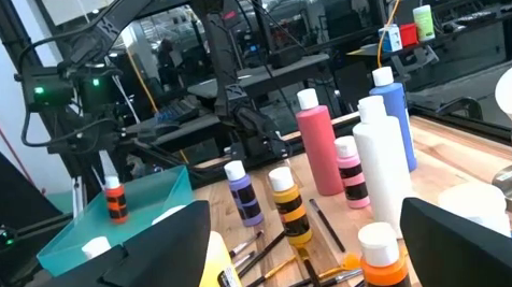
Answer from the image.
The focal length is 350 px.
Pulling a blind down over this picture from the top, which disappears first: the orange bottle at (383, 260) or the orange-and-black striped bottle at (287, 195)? The orange-and-black striped bottle.
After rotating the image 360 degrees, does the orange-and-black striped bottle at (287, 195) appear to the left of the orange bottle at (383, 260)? Yes.
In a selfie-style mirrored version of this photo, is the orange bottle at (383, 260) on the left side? Yes.
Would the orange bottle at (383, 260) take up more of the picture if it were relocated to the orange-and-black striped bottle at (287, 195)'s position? No.
